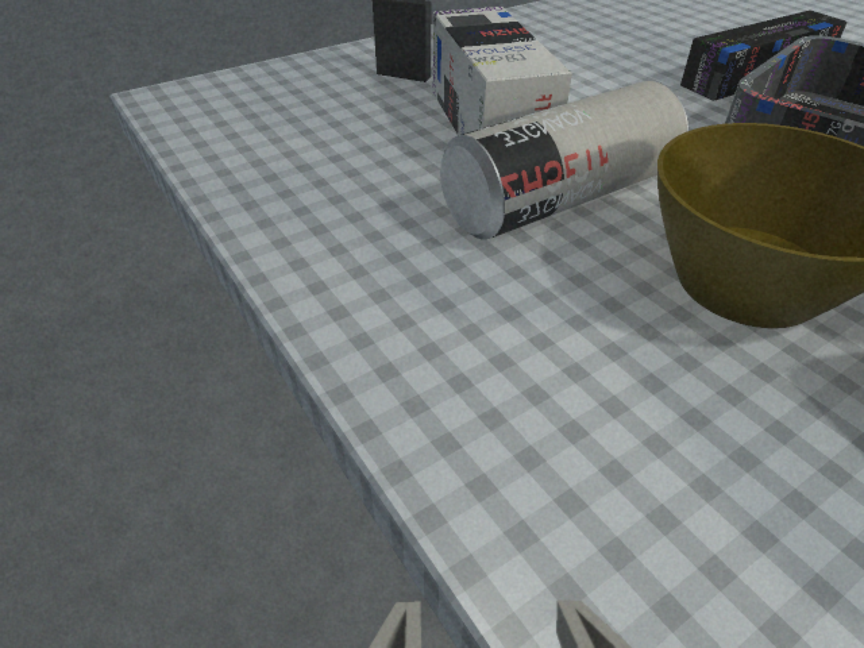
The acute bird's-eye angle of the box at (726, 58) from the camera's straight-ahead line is 60°.
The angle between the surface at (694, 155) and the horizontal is 71°.
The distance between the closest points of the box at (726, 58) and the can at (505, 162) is 11.7 centimetres.
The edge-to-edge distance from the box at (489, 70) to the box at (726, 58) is 13.6 centimetres.
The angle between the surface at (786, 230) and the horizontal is 63°.
